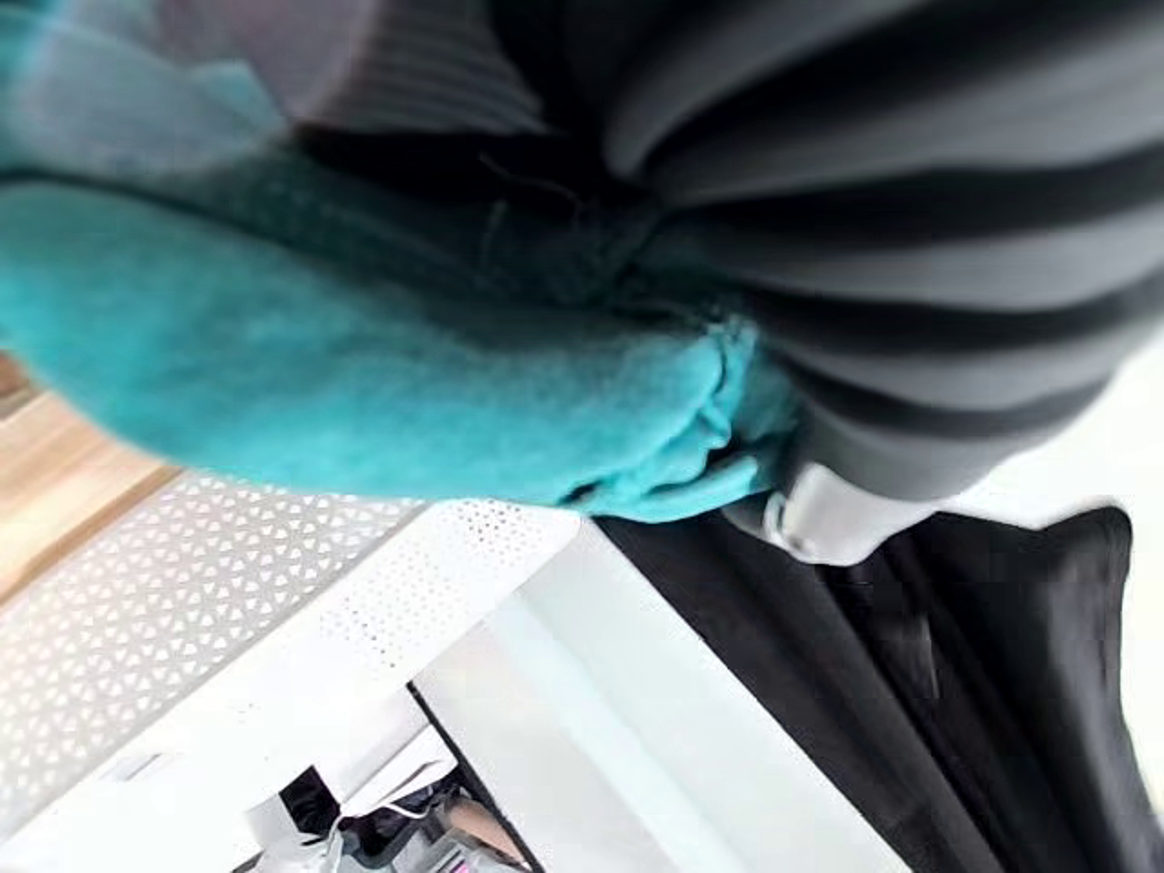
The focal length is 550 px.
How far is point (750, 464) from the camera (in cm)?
10.2
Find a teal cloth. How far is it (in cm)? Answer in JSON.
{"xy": [260, 317], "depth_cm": 6.2}
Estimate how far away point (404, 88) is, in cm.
7.3
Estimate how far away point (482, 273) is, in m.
0.08
